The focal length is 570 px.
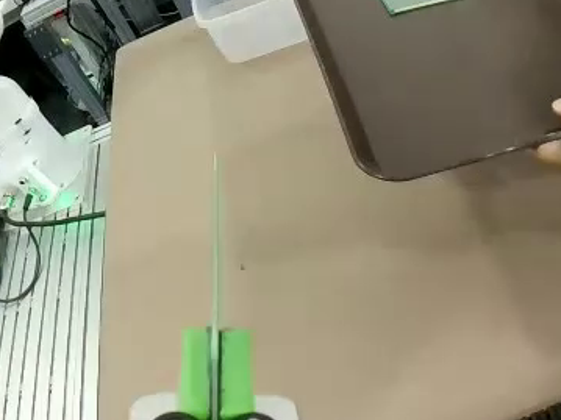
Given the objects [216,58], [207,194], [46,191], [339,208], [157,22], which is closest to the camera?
[339,208]

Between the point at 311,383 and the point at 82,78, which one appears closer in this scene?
the point at 311,383

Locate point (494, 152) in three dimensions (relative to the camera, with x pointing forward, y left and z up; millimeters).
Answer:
(394, -159, 42)

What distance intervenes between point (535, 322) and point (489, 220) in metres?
0.126

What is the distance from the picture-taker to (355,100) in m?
0.473

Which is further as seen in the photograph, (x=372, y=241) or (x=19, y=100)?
(x=19, y=100)

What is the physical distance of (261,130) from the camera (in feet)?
2.514

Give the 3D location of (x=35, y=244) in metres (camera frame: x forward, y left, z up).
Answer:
(0.948, 0.443, -0.063)

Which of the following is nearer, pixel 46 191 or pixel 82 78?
pixel 46 191

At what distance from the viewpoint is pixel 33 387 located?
0.775m

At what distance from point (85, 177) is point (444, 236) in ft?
2.397

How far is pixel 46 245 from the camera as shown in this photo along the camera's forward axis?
3.173ft

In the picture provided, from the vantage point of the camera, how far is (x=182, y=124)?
0.835m

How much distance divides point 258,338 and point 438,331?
7.21 inches

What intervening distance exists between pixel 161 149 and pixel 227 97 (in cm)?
12.8

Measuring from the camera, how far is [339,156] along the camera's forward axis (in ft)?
2.272

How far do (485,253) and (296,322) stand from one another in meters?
0.207

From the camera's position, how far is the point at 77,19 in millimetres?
2111

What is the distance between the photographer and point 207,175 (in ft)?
2.450

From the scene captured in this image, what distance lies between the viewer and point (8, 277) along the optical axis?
0.951 m

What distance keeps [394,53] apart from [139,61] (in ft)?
2.059

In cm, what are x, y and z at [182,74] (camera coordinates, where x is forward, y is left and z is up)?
(92.2, 16.4, 23.1)

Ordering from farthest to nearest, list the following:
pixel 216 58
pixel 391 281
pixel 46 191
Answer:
1. pixel 46 191
2. pixel 216 58
3. pixel 391 281
